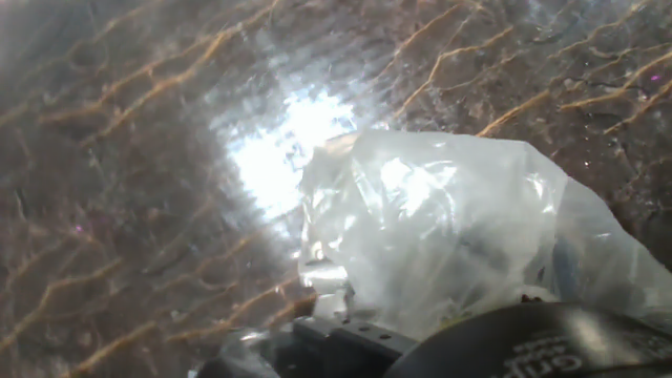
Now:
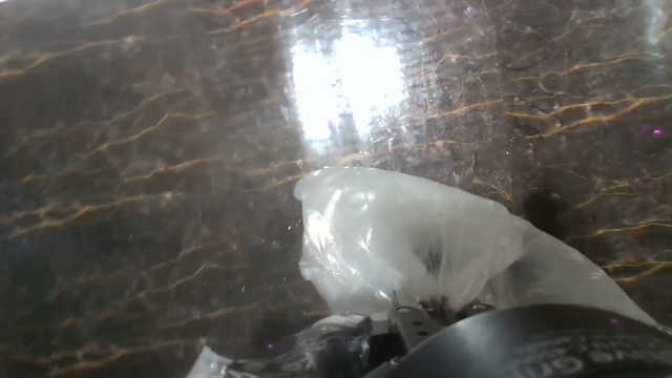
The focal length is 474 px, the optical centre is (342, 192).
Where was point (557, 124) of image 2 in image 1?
[640, 97]
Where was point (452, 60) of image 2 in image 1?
[451, 60]
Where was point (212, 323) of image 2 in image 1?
out of view
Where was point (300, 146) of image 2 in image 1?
[272, 266]
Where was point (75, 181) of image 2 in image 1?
out of view
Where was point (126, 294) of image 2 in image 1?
out of view
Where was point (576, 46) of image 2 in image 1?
out of view
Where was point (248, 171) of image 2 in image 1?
[204, 335]
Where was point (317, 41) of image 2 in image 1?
[243, 102]
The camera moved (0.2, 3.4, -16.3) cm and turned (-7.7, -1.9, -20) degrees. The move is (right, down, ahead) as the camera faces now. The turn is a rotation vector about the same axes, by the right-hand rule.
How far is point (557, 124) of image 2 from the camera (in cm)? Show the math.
In image 1: (640, 97)
Lens distortion: small
With the camera's turn undone = (640, 97) rotated by (7.7, 1.9, 20) degrees = (696, 144)
Disparity in x = 696 - 557 = 139 px
Pixels from centre = 696 - 342 = 354 px
Depth = (focal length · move right - pixels from centre · move ahead) / disparity = (474 · 0.2 - 354 · (-16.3)) / 139 = (94.8 - (-5770.2)) / 139 = 5865 / 139 = 42.2 cm
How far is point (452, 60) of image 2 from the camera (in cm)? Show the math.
In image 1: (451, 60)
Lens distortion: small
With the camera's turn undone = (451, 60) rotated by (7.7, 1.9, 20) degrees = (525, 39)
Disparity in x = 525 - 452 = 73 px
Pixels from centre = 525 - 342 = 183 px
Depth = (focal length · move right - pixels from centre · move ahead) / disparity = (474 · 0.2 - 183 · (-16.3)) / 73 = (94.8 - (-2982.9)) / 73 = 3077.7 / 73 = 42.2 cm
